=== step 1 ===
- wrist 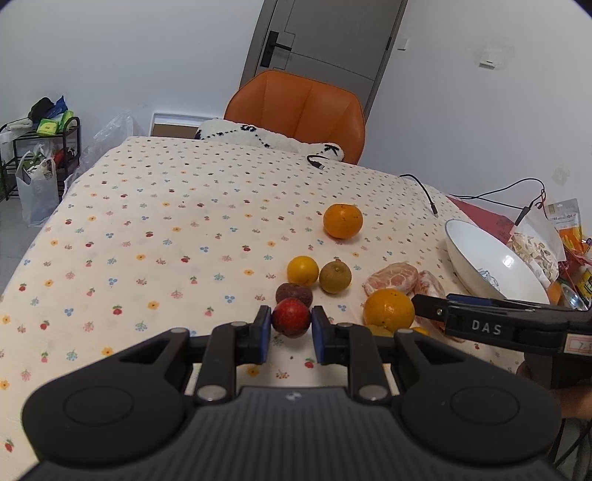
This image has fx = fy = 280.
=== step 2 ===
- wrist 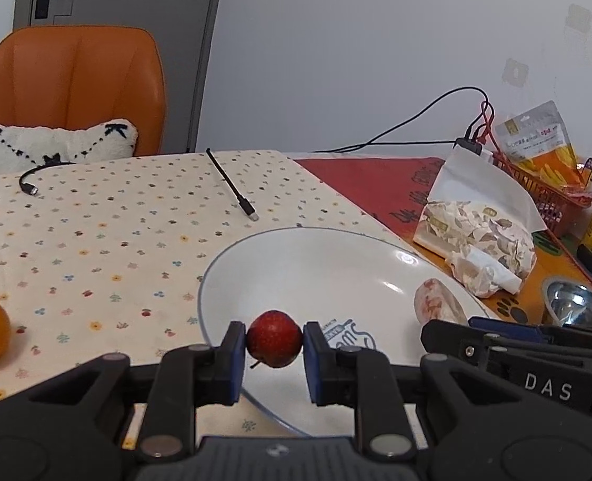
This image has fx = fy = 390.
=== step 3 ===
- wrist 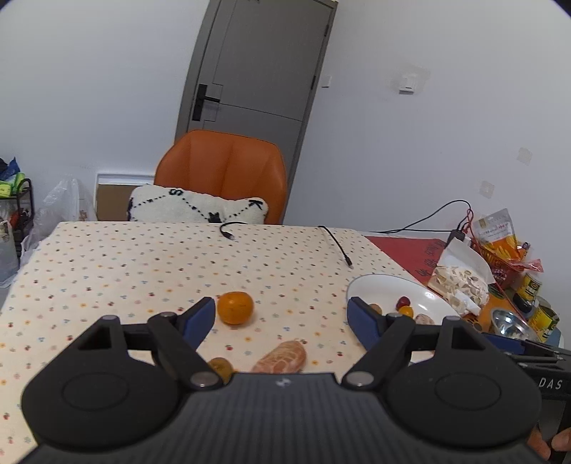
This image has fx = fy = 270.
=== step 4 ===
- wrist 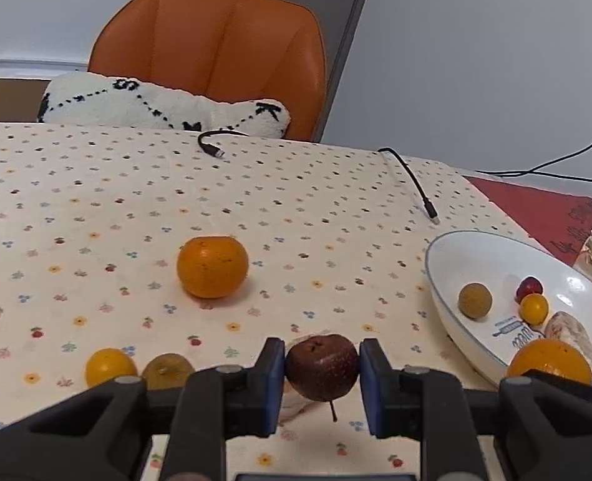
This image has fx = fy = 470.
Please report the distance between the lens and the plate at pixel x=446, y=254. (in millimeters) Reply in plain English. The plate at pixel x=446, y=254 sits 348 millimetres from the camera.
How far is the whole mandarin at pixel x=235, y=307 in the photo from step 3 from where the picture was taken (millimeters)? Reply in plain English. The depth of the whole mandarin at pixel x=235, y=307 in the photo from step 3 is 283 millimetres.
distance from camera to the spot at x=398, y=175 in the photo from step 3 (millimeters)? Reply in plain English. Relative to the camera, the spot at x=398, y=175 in the photo from step 3 sits at a depth of 1121 millimetres.
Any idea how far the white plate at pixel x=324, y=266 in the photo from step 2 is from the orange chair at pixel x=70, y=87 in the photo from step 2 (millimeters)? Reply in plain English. As the crow flies, the white plate at pixel x=324, y=266 in the photo from step 2 to the orange chair at pixel x=70, y=87 in the photo from step 2 is 746 millimetres.
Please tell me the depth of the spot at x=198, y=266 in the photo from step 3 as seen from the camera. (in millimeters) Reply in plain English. The range from the camera to the spot at x=198, y=266 in the photo from step 3 is 388 millimetres.
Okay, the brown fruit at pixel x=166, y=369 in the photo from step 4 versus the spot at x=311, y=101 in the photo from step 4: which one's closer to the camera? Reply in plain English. Of the two, the brown fruit at pixel x=166, y=369 in the photo from step 4 and the spot at x=311, y=101 in the photo from step 4, the one nearest the camera is the brown fruit at pixel x=166, y=369 in the photo from step 4.
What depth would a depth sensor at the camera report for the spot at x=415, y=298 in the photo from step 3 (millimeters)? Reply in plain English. Seen from the camera, the spot at x=415, y=298 in the photo from step 3 lies at a depth of 398 millimetres.
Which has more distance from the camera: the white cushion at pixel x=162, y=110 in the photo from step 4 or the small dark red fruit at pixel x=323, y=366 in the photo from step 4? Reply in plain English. Of the small dark red fruit at pixel x=323, y=366 in the photo from step 4 and the white cushion at pixel x=162, y=110 in the photo from step 4, the one sitting further away is the white cushion.
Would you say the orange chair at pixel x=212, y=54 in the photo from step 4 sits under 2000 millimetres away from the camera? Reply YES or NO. YES
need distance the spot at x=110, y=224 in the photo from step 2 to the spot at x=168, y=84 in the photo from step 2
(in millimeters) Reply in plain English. Straight-line distance, the spot at x=110, y=224 in the photo from step 2 to the spot at x=168, y=84 in the photo from step 2: 1499 millimetres.
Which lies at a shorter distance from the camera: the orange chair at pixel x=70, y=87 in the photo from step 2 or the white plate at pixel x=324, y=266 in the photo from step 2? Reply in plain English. Looking at the orange chair at pixel x=70, y=87 in the photo from step 2 and the white plate at pixel x=324, y=266 in the photo from step 2, the camera sits closer to the white plate.
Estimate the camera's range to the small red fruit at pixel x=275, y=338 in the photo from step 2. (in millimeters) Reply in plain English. The small red fruit at pixel x=275, y=338 in the photo from step 2 has a depth from the camera of 146 millimetres.
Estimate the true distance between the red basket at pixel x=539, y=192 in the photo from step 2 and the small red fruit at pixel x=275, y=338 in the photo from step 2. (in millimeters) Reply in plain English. The real-world distance between the red basket at pixel x=539, y=192 in the photo from step 2 and the small red fruit at pixel x=275, y=338 in the photo from step 2 is approximately 652 millimetres.
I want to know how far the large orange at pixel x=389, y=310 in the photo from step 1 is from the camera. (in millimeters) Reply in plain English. The large orange at pixel x=389, y=310 in the photo from step 1 lies at roughly 184 millimetres from the camera.
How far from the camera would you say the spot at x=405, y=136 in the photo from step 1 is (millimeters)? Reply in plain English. The depth of the spot at x=405, y=136 in the photo from step 1 is 1376 millimetres.
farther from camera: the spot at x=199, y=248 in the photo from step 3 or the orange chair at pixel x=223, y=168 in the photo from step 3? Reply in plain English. Of the spot at x=199, y=248 in the photo from step 3 and the orange chair at pixel x=223, y=168 in the photo from step 3, the one with the larger depth is the orange chair at pixel x=223, y=168 in the photo from step 3.
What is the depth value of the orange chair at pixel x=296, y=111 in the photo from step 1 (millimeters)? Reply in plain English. Seen from the camera, the orange chair at pixel x=296, y=111 in the photo from step 1 lies at a depth of 885 millimetres.
